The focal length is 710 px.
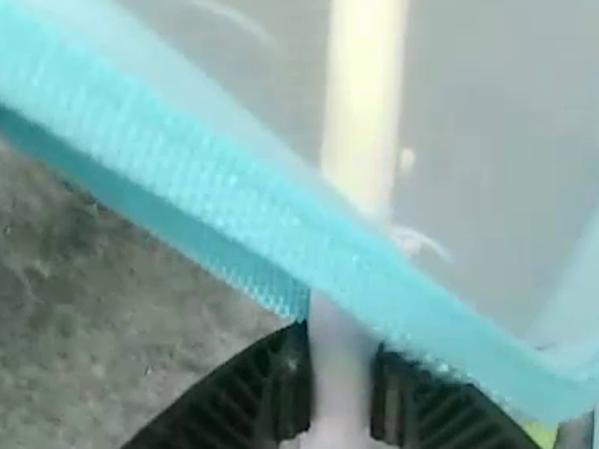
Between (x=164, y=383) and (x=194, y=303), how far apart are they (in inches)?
1.21

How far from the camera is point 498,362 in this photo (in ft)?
0.380

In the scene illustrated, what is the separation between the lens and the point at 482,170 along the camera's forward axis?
0.190 m

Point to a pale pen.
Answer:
[356, 141]

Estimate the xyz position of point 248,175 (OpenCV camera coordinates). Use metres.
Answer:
(-0.008, -0.007, 0.109)

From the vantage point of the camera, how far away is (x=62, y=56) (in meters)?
0.099

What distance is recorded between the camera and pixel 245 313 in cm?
23.0

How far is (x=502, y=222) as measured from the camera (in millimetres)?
192

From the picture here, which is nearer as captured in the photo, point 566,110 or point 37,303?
point 566,110

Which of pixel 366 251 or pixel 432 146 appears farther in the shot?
pixel 432 146

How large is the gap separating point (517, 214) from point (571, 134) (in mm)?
26

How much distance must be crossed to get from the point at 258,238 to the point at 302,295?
0.026 metres

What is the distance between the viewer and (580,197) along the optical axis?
19.1 centimetres

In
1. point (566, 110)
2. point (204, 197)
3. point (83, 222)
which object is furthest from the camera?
point (83, 222)

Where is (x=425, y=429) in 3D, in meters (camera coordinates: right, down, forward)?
(0.019, 0.031, 0.107)

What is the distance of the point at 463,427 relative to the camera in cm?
10.5

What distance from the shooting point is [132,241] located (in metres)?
0.226

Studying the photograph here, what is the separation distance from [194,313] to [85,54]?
14.1 centimetres
